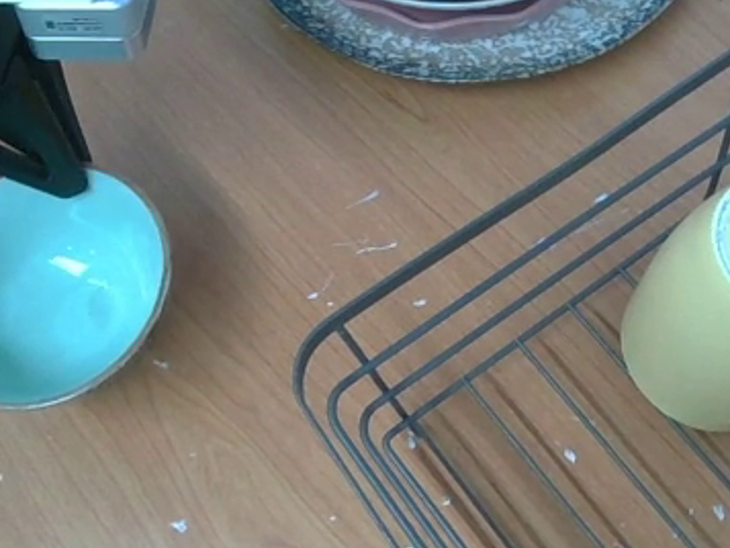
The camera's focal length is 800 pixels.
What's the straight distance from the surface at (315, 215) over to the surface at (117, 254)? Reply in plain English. The surface at (117, 254) lies at a distance from the surface at (315, 215) of about 4.0 inches.
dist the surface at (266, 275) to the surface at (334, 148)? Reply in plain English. Between the surface at (266, 275) and the surface at (334, 148), the distance is 3.2 inches.
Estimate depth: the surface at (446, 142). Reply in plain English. From where the picture was taken, the surface at (446, 142) is about 17.2 inches away.
